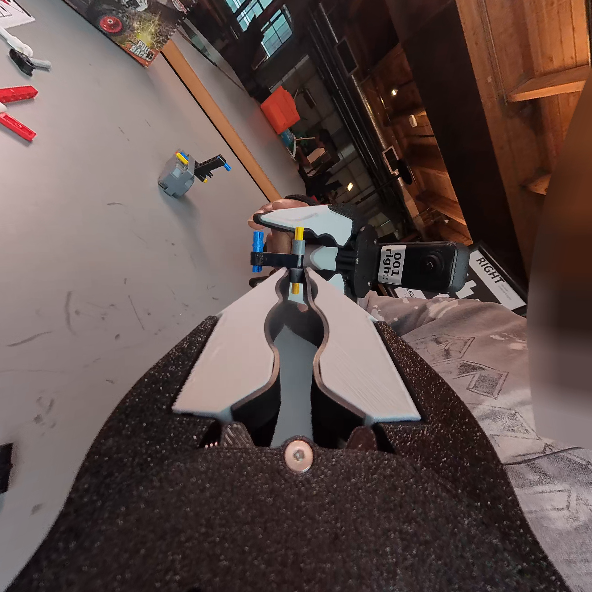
what is distance of point column 256, row 208 to the camera
1: 2522mm
2: 537mm
3: 5466mm
4: 1163mm
2
Which of these two is further from the camera: point column 66, row 314, point column 210, row 191?
1: point column 66, row 314
2: point column 210, row 191
2
How far does point column 557, row 460 sit from point column 210, row 191?
1: 474mm
2: 311mm
1
Between point column 557, row 460 and point column 450, row 129, which is nearer the lens?
1: point column 557, row 460
2: point column 450, row 129
1
